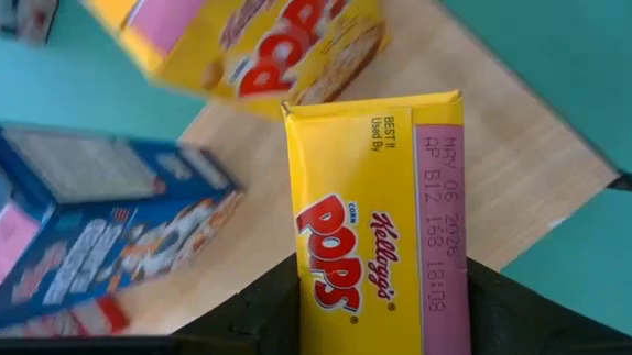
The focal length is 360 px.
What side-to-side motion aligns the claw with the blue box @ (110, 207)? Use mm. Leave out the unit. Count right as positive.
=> -99
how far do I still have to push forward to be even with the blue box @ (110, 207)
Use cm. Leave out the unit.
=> 2.8
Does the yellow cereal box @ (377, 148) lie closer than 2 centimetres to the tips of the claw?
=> nope
